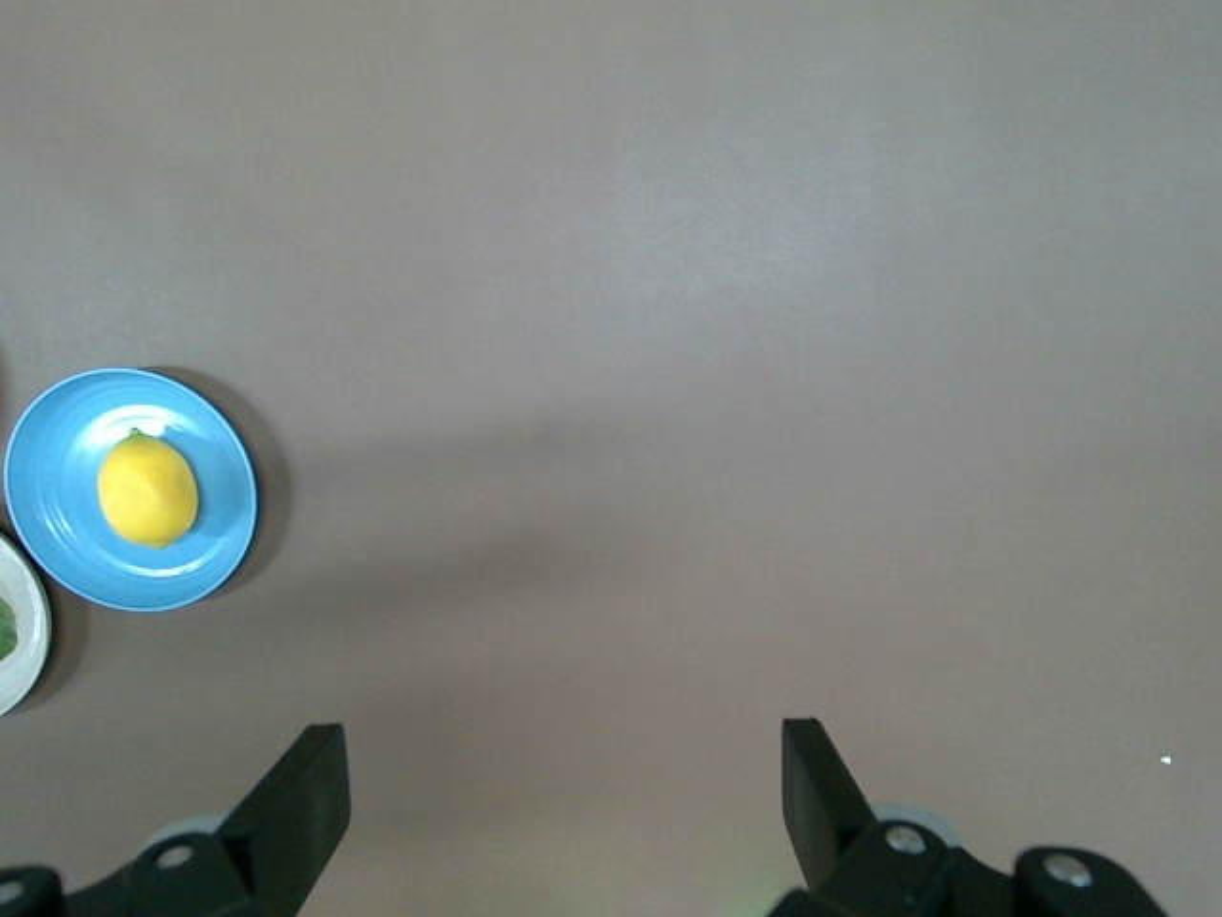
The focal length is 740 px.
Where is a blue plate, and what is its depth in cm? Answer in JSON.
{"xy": [83, 415], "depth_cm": 58.4}
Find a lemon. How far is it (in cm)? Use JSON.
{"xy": [146, 482], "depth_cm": 54.7}
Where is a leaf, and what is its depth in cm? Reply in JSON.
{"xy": [6, 612], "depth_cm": 61.1}
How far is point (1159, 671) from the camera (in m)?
0.636
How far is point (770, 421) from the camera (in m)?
0.595
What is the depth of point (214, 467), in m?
0.594
